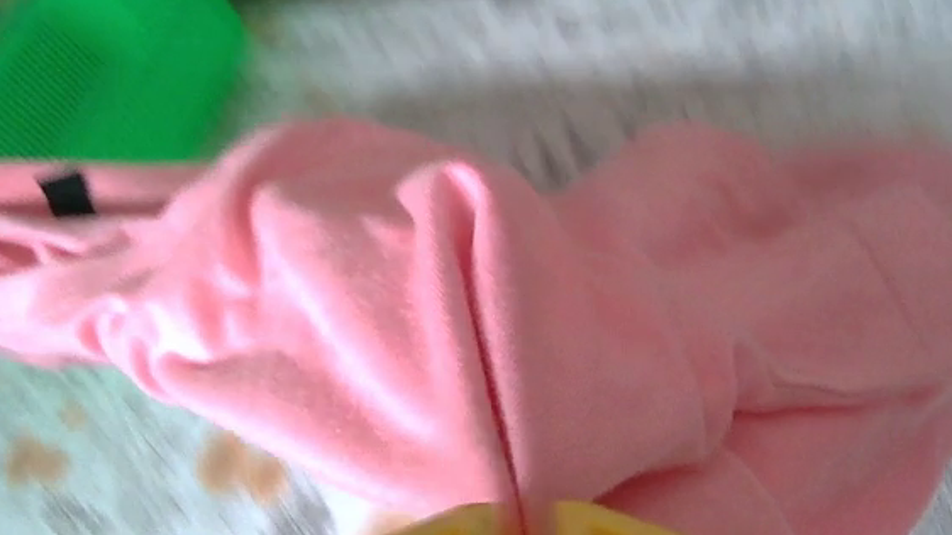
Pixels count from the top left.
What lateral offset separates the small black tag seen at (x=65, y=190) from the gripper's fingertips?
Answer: 0.185 m left, more or less.
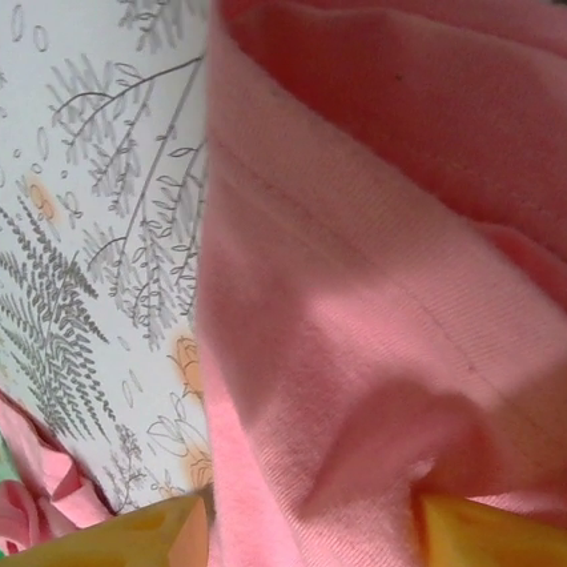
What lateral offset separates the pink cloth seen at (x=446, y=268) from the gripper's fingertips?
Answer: 0.020 m right, more or less.
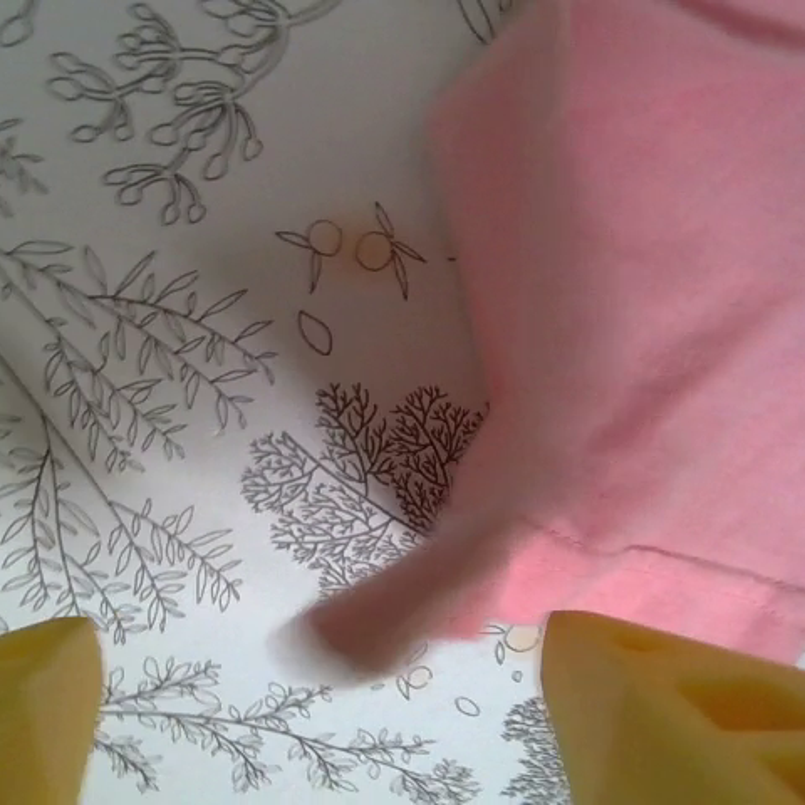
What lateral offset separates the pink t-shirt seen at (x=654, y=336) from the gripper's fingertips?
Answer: 0.066 m right, more or less.
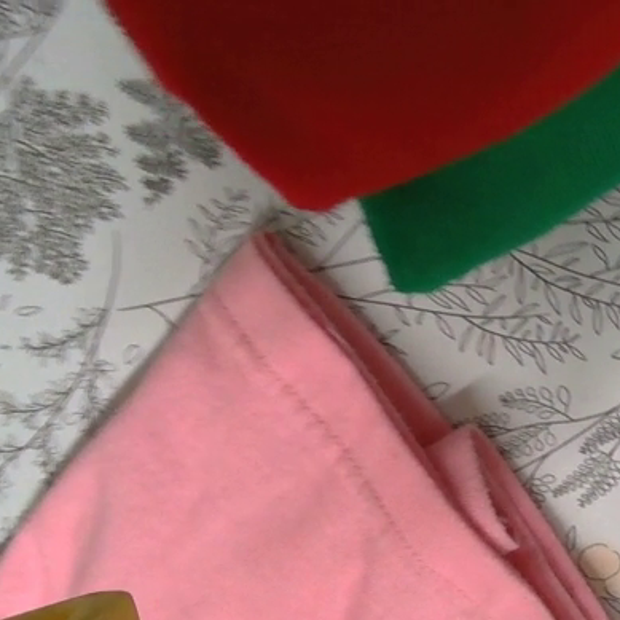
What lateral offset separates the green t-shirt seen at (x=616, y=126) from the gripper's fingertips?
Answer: 0.035 m right, more or less.
